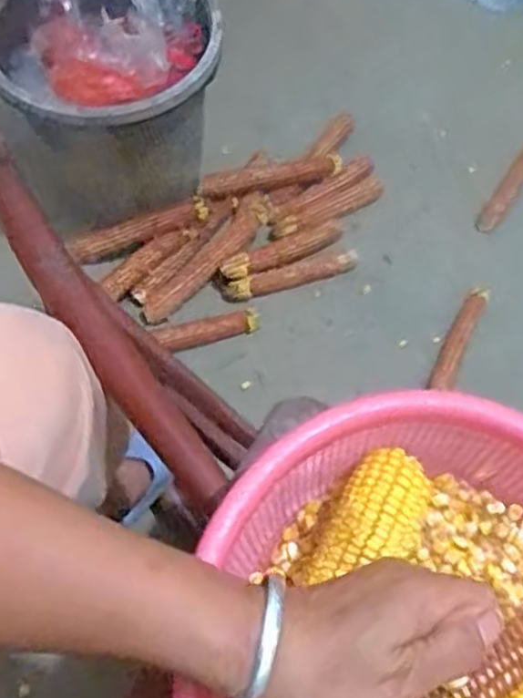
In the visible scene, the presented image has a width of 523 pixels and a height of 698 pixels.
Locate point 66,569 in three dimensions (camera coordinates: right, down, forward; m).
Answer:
(-0.079, 0.089, 0.304)

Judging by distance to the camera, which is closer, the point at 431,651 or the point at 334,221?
the point at 431,651

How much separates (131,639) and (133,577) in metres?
0.03

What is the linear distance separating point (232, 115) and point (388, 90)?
280mm

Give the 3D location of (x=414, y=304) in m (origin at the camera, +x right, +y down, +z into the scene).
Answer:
(0.217, -0.065, 0.991)

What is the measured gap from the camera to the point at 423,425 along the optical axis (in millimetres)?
450

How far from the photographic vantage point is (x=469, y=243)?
40.53 inches

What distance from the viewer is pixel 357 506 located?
434mm

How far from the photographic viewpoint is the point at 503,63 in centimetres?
118.1

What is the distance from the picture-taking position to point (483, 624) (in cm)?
32.9

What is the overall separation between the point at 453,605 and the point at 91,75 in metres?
0.72

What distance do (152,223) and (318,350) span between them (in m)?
0.28

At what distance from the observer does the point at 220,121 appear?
1098 millimetres

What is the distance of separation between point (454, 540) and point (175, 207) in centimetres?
62.5

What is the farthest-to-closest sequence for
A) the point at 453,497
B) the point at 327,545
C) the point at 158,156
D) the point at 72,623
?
1. the point at 158,156
2. the point at 453,497
3. the point at 327,545
4. the point at 72,623

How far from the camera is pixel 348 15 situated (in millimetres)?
1246

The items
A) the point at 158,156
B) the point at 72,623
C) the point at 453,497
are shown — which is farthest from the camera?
the point at 158,156

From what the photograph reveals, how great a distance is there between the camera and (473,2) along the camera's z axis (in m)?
1.25

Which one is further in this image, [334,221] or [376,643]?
[334,221]

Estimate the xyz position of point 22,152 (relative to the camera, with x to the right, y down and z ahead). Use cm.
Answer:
(-27.4, -22.7, 80.3)

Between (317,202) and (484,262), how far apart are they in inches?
10.28

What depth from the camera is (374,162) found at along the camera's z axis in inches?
41.89
